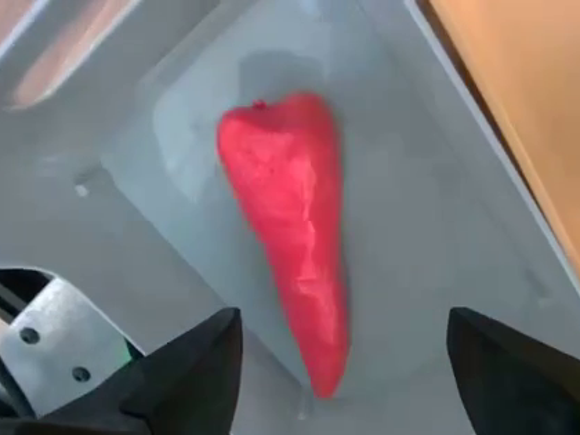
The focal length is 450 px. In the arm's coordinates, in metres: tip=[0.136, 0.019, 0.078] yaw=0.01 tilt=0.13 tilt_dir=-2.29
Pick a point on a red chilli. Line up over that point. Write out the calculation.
Red chilli: at (293, 263)
Going straight down, the gripper lands at: (347, 207)
Offset right in the picture ≈ -0.020 m
Offset up in the picture ≈ -0.015 m
Picture right, in the arm's axes = (cos(yaw), sin(yaw)) = (cos(0.01), sin(0.01)) = (1.000, 0.010)
Picture up, in the arm's axes = (-sin(yaw), cos(yaw)) = (-0.010, 1.000)
Move = offset right × picture right + offset up × picture up = -0.020 × (1.000, 0.010) + (-0.015) × (-0.010, 1.000) = (-0.020, -0.015) m
Goal = tip + move = (0.136, 0.019) + (-0.020, -0.015) = (0.116, 0.004) m
Distance to move = √((-0.020)² + (-0.015)²) = 0.025 m
Lined up already (within 0.02 m)? 0.025 ≥ 0.02, so no
